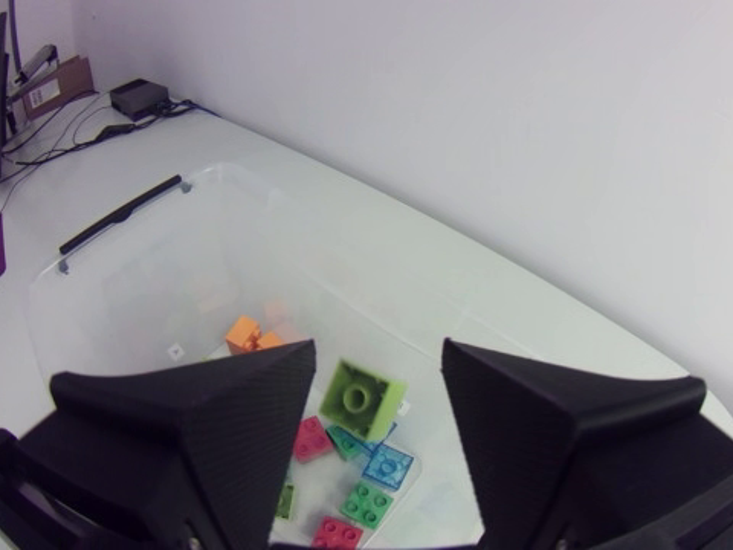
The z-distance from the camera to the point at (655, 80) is 9 inches.
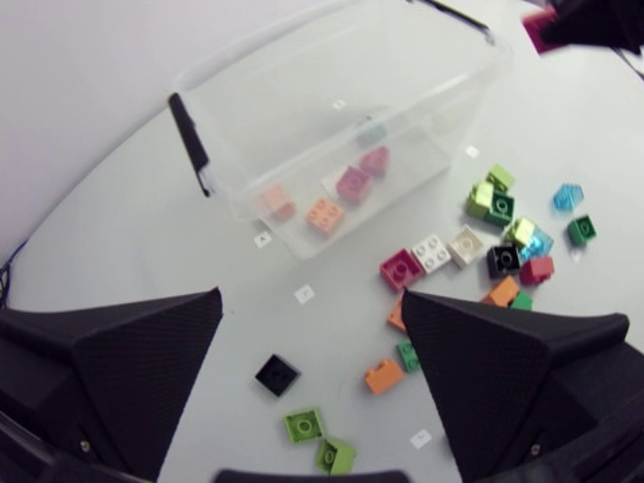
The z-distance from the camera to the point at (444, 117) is 10 inches.
